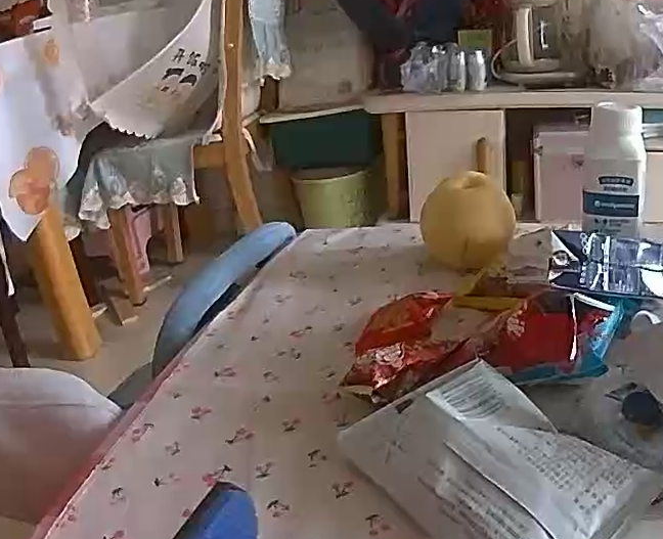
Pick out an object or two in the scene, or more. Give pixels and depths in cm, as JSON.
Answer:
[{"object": "white-grey wrapper", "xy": [504, 484], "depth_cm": 25.0}, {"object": "dark blue carton", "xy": [634, 263], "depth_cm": 35.6}, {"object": "white bottle", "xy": [615, 168], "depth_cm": 43.2}]

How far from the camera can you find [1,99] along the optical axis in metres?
1.216

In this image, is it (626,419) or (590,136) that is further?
(590,136)

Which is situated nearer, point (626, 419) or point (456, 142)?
point (626, 419)

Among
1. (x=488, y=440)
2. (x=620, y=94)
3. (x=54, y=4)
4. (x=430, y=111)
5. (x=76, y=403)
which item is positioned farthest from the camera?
(x=430, y=111)

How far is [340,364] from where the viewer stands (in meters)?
0.411

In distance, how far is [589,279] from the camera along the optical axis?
348mm

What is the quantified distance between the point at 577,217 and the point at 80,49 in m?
1.230

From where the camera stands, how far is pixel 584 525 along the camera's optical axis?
0.231 metres

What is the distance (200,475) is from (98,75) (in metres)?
1.217

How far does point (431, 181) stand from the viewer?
154.6 centimetres

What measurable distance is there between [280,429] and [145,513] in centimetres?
9.5

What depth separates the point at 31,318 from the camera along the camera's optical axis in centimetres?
171.0

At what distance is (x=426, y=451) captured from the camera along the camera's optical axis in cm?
28.0

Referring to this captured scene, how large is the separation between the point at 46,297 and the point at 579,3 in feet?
5.099

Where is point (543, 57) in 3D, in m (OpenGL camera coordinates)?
(0.494, 0.528, -1.413)

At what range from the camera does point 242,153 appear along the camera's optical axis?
1.546 metres

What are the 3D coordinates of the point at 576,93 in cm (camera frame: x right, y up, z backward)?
(55.3, 42.2, -134.8)
